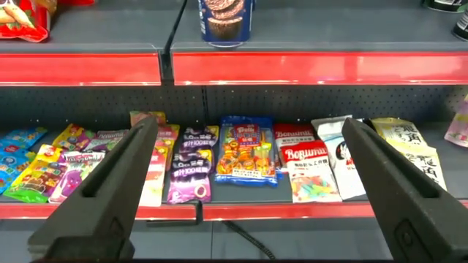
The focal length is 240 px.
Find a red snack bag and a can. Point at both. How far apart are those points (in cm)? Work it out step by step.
Red snack bag: pixel (25, 14), depth: about 31.3 cm
Can: pixel (224, 14), depth: about 27.3 cm
Gap in the image plane: about 25.9 cm
Depth gap = 31.3 - 27.3 = 4.0 cm
Straight-line distance = sqrt(gap in the image plane^2 + depth gap^2) = sqrt(25.9^2 + 4.0^2) = 26.2 cm
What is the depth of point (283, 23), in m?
0.350
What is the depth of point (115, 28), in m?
0.349
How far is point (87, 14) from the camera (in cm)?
39.1
